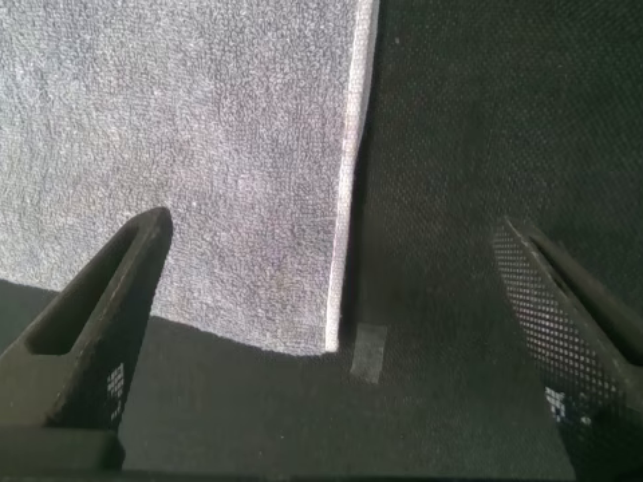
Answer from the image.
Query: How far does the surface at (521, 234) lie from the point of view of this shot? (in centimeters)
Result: Approx. 11.5 cm
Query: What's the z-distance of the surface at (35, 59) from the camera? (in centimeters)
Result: Approx. 18.4 cm
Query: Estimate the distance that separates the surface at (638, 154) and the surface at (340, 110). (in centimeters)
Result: Approx. 10.9 cm
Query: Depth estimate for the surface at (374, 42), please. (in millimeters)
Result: Approx. 166 mm
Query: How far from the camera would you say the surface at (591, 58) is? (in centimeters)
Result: Approx. 15.7 cm
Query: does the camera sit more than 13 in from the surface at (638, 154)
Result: No
